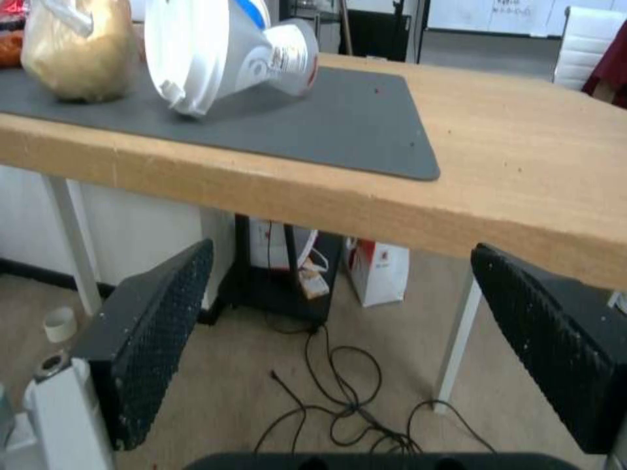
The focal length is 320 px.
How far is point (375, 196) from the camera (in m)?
0.160
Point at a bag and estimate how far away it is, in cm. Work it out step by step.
Pixel: (377, 266)
Endpoints: (349, 271), (407, 275)
Apparent size = √((407 − 349)² + (275 − 271)²) = 58 px
Physical size ≈ 24.5 cm
Depth = focal length × physical size / apparent size = 320 × 24.5 / 58 = 135.2 cm
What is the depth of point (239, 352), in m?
1.089
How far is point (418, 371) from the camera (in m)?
1.095
